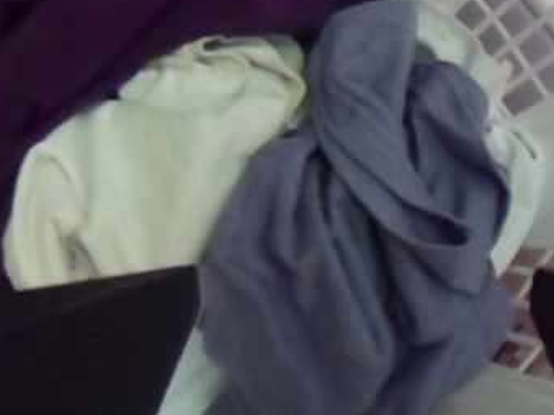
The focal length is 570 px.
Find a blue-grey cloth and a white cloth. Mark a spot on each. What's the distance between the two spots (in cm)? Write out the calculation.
Blue-grey cloth: pixel (352, 227), depth ≈ 25.1 cm
White cloth: pixel (157, 160), depth ≈ 25.5 cm
Gap across the image ≈ 9.7 cm
Depth gap = 25.5 − 25.1 = 0.4 cm
Total distance = √(gap across the image² + depth gap²) = √(9.7² + 0.4²) = 9.7 cm
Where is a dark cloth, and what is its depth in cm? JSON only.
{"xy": [107, 15], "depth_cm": 25.7}
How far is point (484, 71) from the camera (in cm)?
34.5
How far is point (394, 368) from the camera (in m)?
0.245
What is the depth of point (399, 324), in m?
0.249
